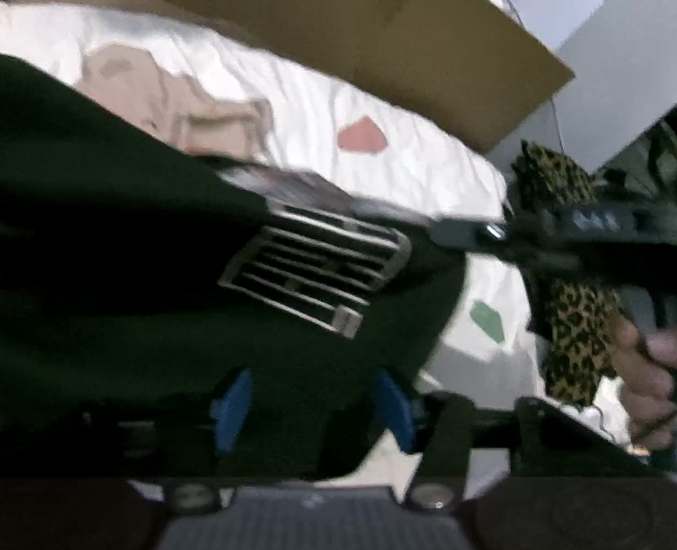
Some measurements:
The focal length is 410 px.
(1) Who's farther from the camera here, the spot at pixel (58, 56) or the spot at pixel (530, 167)?
(A) the spot at pixel (58, 56)
(B) the spot at pixel (530, 167)
Solution: B
(2) nearer the camera? the spot at pixel (19, 50) or the spot at pixel (426, 52)
(A) the spot at pixel (19, 50)
(B) the spot at pixel (426, 52)
Solution: A
(3) Determine whether the spot at pixel (645, 298) is positioned at a distance of less than 400 mm from the camera.
(A) Yes
(B) No
Solution: A
(4) Who is nearer to the camera, the spot at pixel (624, 413) or the spot at pixel (210, 429)?
(A) the spot at pixel (210, 429)
(B) the spot at pixel (624, 413)
Solution: A
